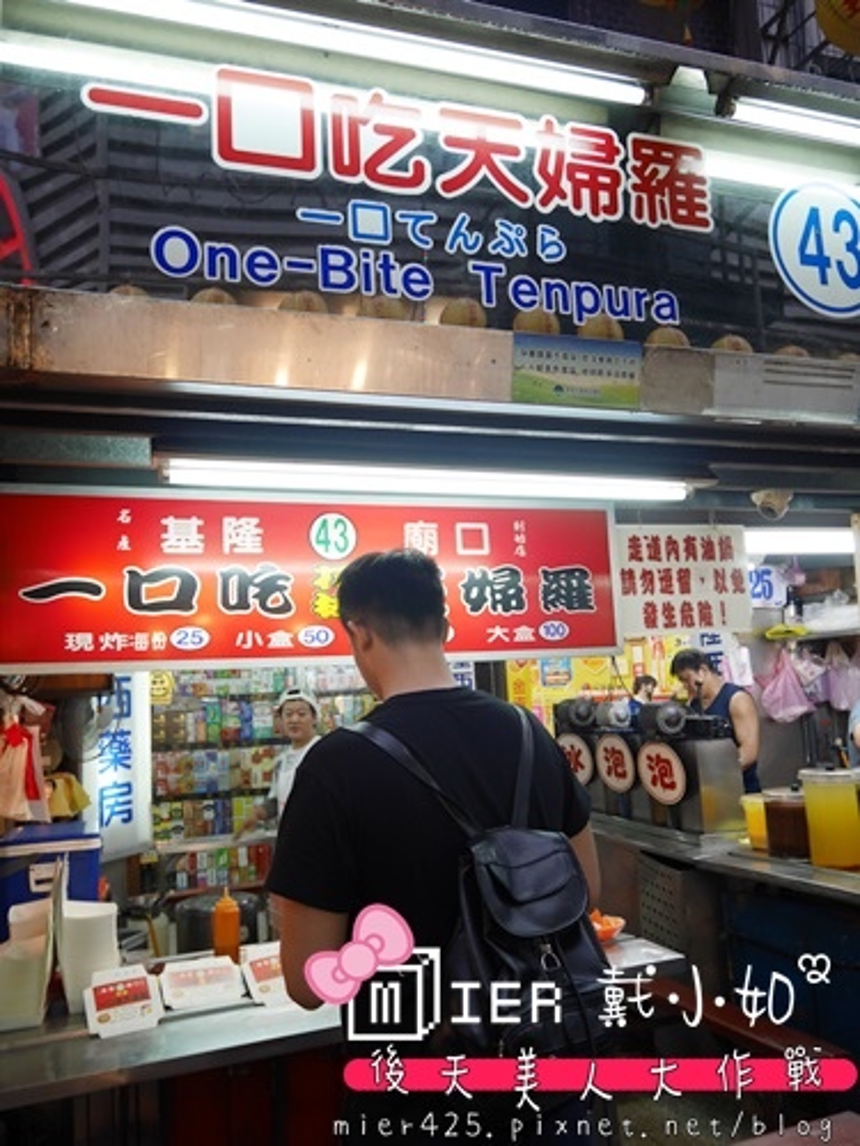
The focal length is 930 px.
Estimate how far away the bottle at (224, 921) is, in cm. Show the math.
Endpoints: (226, 888), (226, 956)
Physical size ≈ 15.5 cm
Size in the image = 956 - 888 = 68 px
Depth = focal length · physical size / size in the image = 930 · 15.5 / 68 = 212.0 cm
